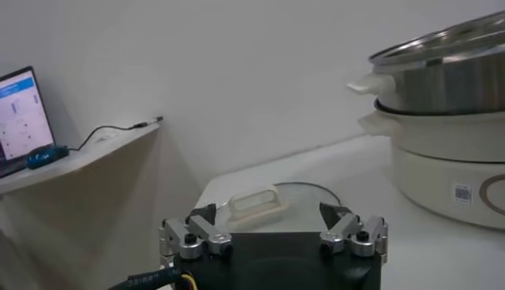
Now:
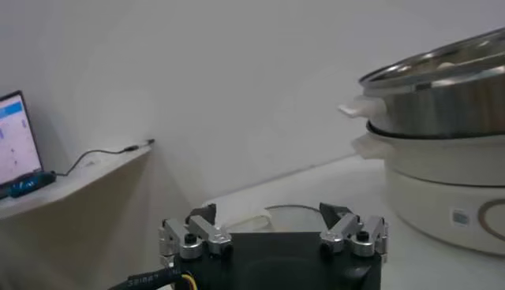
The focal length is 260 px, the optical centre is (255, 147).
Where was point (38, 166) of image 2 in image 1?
[50, 141]
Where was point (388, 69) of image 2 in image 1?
[400, 48]
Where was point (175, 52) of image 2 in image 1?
[183, 28]
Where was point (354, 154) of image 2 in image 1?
[363, 133]
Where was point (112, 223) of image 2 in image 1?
[122, 197]
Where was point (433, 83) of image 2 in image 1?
[445, 58]
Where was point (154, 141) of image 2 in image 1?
[162, 118]
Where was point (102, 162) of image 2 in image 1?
[112, 138]
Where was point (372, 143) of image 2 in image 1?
[379, 121]
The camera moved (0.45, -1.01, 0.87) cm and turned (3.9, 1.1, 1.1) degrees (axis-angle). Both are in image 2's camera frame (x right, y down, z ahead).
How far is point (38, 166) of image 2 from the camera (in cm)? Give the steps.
Match in image 1: (50, 141)
Lens distortion: small
Corrected for the turn = (50, 141) rotated by (-3.9, -1.1, -1.1) degrees = (42, 163)
Disparity in x = 42 - 38 = 4 px, too small to triangulate
Depth by eye ≈ 69.3 cm
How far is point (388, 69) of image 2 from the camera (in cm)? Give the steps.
Match in image 1: (400, 48)
Lens distortion: small
Corrected for the turn = (400, 48) rotated by (-3.9, -1.1, -1.1) degrees = (389, 66)
Disparity in y = 66 - 69 = -3 px, too small to triangulate
Depth by eye ≈ 44.7 cm
